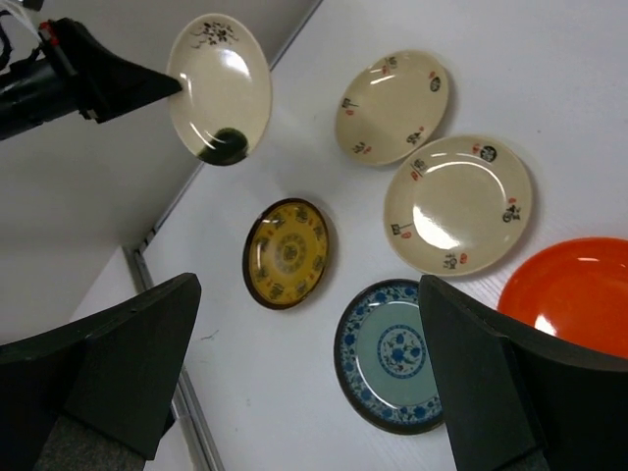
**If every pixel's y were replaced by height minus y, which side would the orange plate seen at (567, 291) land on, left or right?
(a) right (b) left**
(a) right

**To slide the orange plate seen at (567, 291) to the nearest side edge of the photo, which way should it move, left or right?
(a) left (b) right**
(b) right

